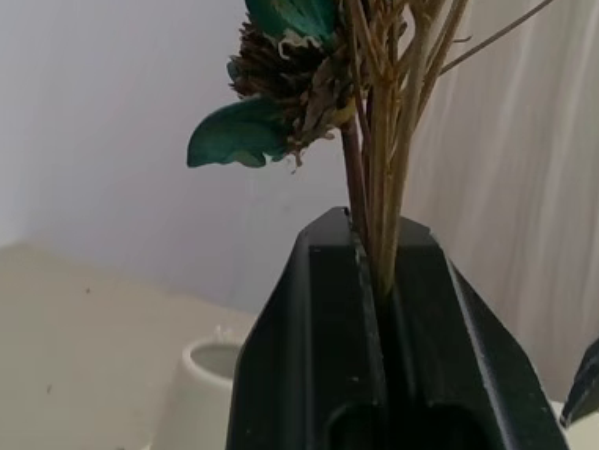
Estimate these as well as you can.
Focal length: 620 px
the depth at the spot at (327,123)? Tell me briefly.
Its depth is about 8.3 centimetres.

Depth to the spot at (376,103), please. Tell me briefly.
About 8.0 centimetres.

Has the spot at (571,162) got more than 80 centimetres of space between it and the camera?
Yep.

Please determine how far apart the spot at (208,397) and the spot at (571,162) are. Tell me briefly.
~111.8 centimetres

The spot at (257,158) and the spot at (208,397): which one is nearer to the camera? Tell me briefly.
Going with the spot at (257,158).

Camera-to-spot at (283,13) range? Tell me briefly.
Maybe 8.8 centimetres.

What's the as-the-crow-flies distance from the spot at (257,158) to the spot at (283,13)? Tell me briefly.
Roughly 2.2 centimetres in a straight line.

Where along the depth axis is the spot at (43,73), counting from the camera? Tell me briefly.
Looks like 83.5 centimetres.

